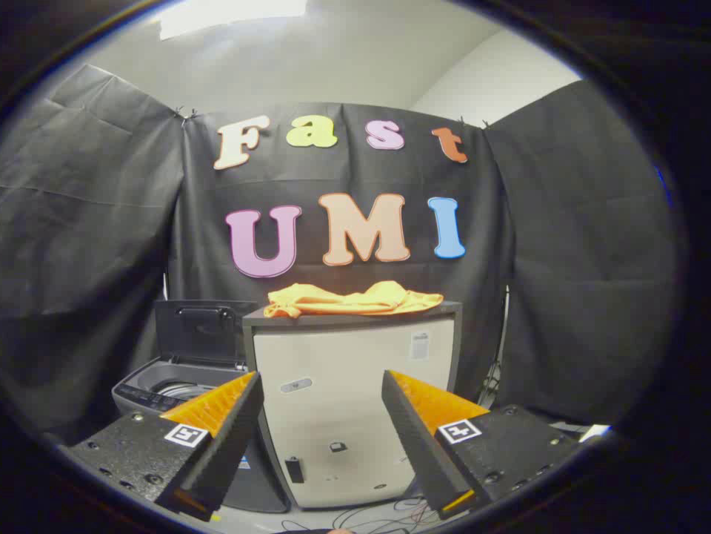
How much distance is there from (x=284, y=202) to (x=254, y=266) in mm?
308

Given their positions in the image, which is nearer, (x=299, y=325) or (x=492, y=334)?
(x=299, y=325)

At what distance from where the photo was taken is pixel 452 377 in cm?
40.0

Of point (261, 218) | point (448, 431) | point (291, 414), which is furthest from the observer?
point (261, 218)

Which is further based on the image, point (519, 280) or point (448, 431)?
point (519, 280)

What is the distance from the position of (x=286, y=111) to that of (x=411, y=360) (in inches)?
49.11

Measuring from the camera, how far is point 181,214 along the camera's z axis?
786 mm

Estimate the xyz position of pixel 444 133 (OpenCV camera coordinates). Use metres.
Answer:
(0.472, -0.775, 1.004)

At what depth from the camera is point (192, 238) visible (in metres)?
0.806

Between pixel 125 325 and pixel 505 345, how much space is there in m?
1.613

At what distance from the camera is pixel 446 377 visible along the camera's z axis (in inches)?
15.67

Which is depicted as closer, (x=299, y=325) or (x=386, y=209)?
(x=299, y=325)

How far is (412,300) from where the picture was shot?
405mm

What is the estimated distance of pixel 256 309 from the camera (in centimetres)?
62.2

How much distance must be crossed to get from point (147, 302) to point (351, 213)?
85.8 cm

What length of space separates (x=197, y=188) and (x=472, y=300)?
1.289 meters

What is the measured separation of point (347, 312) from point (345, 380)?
5.29 inches

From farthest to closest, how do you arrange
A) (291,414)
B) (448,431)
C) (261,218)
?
(261,218) > (291,414) > (448,431)

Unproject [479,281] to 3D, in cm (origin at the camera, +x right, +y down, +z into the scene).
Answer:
(53.5, 6.5, 94.7)

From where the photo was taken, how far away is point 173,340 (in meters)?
0.555

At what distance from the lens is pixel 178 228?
0.772 m

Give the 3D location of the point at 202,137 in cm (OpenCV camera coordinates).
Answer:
(-70.4, -73.3, 83.2)

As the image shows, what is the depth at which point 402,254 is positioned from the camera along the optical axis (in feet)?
3.014
